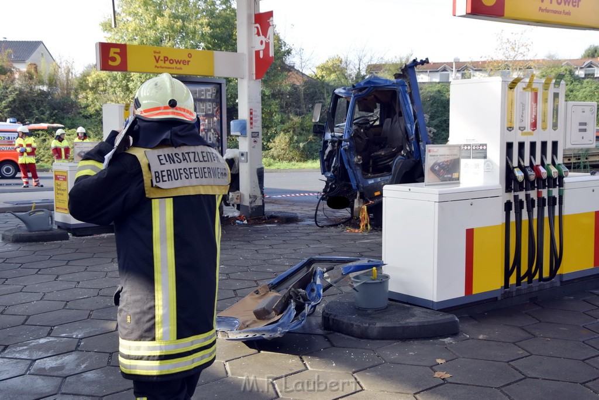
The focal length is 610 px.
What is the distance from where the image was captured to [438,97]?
92.3 ft

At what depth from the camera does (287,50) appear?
30.9 metres

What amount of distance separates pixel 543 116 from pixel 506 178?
31.1 inches

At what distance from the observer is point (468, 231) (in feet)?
16.7

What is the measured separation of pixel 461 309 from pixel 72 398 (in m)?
3.18

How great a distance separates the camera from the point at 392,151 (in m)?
9.98

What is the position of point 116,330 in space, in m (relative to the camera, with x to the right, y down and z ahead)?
(-1.50, 1.06, 4.95)

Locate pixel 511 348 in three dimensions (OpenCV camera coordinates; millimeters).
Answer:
(1569, 1095, 4488)

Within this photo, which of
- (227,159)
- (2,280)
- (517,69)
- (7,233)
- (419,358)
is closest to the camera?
(419,358)

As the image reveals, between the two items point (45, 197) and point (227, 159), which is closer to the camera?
point (227, 159)

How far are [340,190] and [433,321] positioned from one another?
592cm

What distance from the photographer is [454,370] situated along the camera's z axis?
13.3ft

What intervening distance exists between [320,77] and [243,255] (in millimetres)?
23911

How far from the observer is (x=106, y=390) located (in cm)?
375

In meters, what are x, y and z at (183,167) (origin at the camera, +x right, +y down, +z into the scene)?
(-0.49, -0.14, 2.58)

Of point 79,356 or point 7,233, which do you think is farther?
point 7,233

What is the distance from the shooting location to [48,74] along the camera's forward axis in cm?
3738

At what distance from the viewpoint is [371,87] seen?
9711 millimetres

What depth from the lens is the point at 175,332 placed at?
99.1 inches

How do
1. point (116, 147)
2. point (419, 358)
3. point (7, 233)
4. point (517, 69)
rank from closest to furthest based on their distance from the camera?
point (116, 147), point (419, 358), point (7, 233), point (517, 69)

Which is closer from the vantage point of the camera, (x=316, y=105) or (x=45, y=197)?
(x=316, y=105)

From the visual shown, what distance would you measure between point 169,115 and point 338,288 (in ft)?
13.2

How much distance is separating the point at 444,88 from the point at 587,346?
25.0 m
